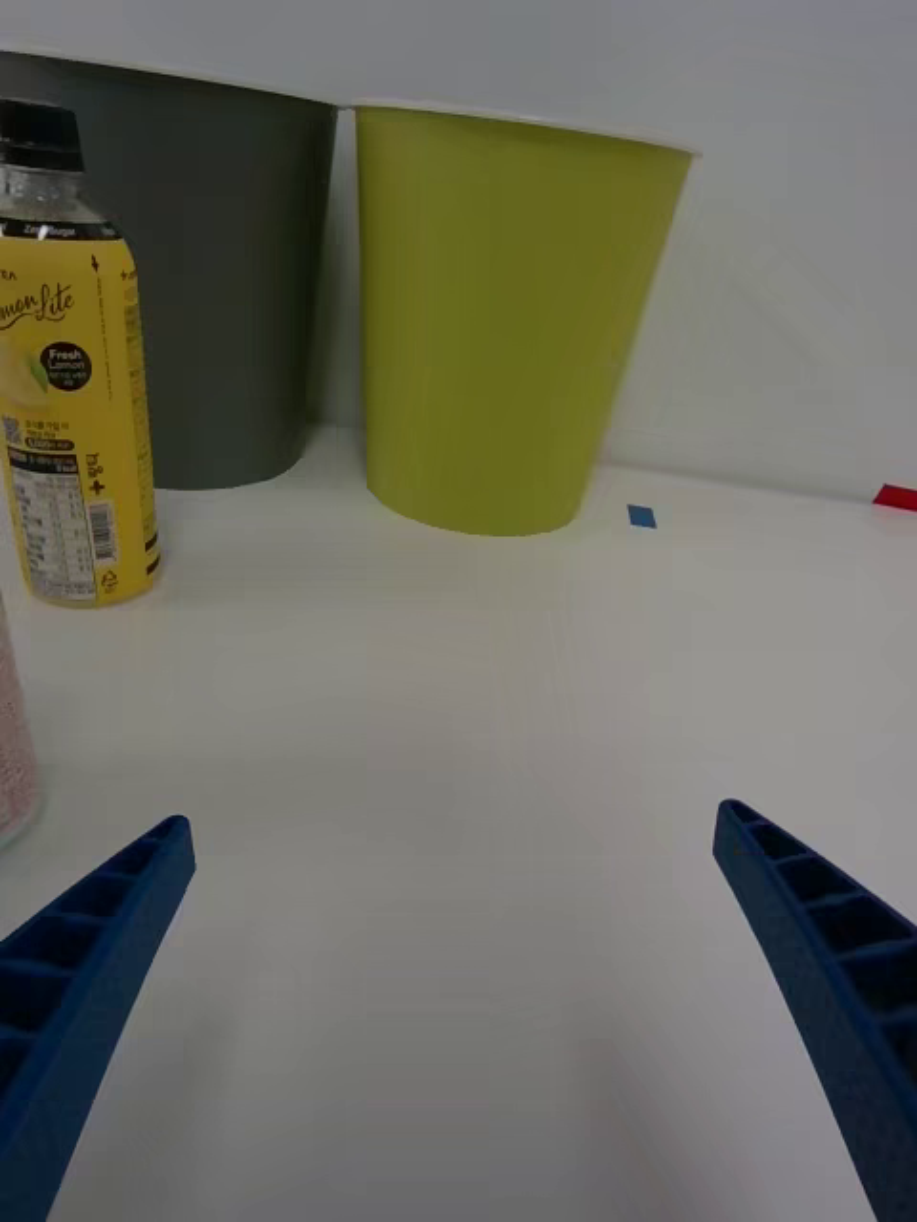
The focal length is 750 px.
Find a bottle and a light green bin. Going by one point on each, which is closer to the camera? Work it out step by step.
Bottle: pixel (67, 363), depth ≈ 30.2 cm
Light green bin: pixel (507, 314), depth ≈ 41.0 cm
Compare the depths: 30.2 < 41.0
Closer: bottle
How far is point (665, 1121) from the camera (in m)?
0.20
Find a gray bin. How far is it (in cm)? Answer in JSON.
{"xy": [220, 287], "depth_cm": 43.2}
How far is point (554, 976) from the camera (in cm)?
23.0
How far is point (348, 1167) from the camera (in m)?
0.18
